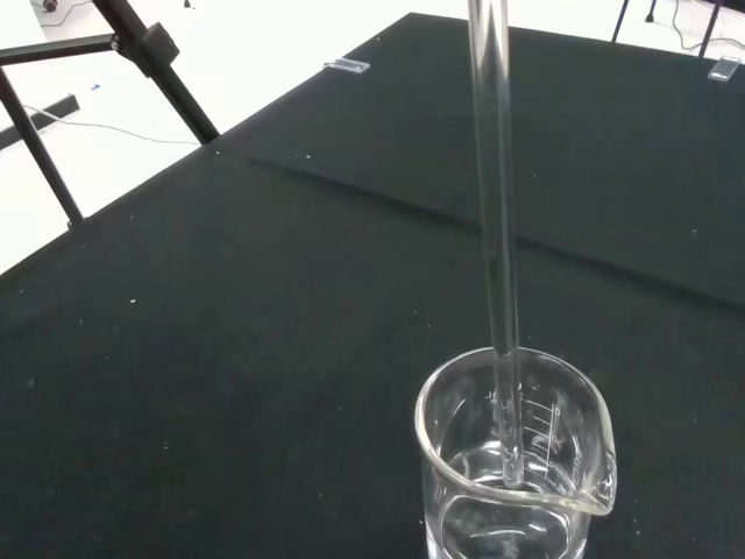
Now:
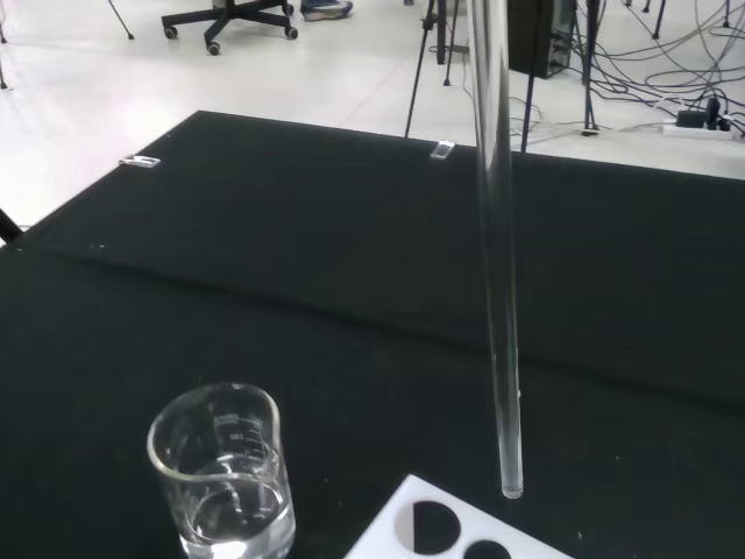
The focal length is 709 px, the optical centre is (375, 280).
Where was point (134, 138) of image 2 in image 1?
[306, 67]
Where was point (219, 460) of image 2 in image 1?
[485, 447]
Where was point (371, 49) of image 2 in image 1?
out of view
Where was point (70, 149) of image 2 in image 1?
[244, 75]
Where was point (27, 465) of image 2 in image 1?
[227, 405]
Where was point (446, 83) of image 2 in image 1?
[649, 18]
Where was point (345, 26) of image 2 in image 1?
out of view
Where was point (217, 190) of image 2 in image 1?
[436, 102]
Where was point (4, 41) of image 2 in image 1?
out of view
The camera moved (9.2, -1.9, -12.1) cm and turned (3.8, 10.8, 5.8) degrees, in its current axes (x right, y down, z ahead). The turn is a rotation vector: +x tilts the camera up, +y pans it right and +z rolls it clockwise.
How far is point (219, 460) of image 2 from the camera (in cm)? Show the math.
In image 1: (485, 447)
Lens distortion: small
With the camera's turn undone = (485, 447) rotated by (-3.8, -10.8, -5.8) degrees = (370, 490)
Parallax in x = 370 - 219 = 151 px
Pixels from centre = 370 - 375 = -5 px
Depth = (focal length * move right - pixels from centre * move ahead) / parallax = (709 * 9.2 - (-5) * (-12.1)) / 151 = (6522.8 - 60.5) / 151 = 6462.3 / 151 = 42.8 cm
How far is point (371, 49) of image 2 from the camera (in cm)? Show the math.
In image 1: out of view, so can't triangulate
Estimated depth: about 326.4 cm
